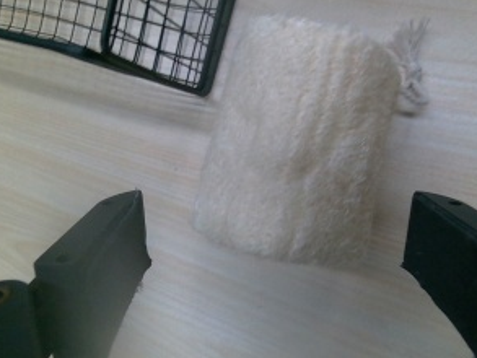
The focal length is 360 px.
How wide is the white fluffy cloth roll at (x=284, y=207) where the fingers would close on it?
Probably around 5.5 cm.
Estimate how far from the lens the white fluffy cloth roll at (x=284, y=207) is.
Depth: 10.6 cm.
